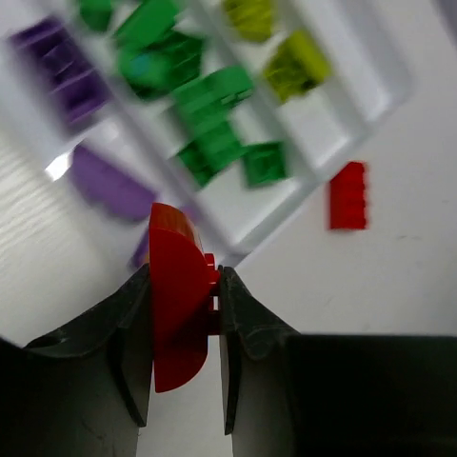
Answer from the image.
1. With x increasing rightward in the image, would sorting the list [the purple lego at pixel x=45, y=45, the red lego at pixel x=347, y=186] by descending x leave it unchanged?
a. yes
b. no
b. no
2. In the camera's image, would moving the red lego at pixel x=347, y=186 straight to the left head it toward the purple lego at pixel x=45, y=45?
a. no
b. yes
b. yes
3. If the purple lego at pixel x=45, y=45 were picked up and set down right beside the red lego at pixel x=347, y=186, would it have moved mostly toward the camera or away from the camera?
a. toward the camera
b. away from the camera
b. away from the camera
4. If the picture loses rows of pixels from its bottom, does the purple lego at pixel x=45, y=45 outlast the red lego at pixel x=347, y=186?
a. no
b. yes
b. yes
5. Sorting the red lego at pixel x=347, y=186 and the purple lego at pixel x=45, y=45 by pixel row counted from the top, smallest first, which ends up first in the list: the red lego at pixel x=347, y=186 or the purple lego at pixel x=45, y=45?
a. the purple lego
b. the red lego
a. the purple lego
